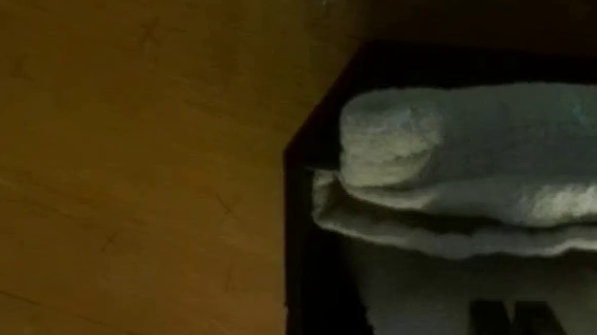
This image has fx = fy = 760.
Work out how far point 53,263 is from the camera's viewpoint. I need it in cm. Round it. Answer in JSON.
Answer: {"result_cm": 41}
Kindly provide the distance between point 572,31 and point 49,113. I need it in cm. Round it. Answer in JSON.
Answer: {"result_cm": 24}
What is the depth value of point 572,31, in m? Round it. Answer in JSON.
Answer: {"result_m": 0.30}
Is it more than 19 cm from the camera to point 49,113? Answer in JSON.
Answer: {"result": true}
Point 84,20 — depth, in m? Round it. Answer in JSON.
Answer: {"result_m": 0.35}
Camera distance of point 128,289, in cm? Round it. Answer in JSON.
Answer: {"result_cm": 40}
